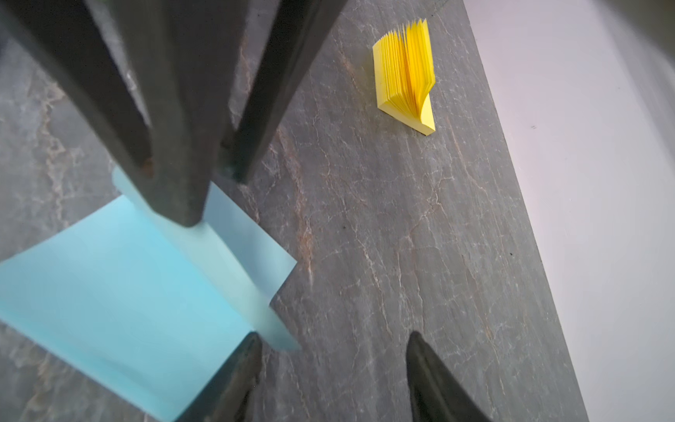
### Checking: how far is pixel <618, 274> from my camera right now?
34.6 centimeters from the camera.

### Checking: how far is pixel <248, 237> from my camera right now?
14.2 centimeters from the camera.

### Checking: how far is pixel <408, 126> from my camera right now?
27.5 centimeters from the camera.

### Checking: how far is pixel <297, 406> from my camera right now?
13.4 centimeters from the camera.

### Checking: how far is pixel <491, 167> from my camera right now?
38.7 centimeters from the camera.

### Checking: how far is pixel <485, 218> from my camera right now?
32.4 centimeters from the camera.

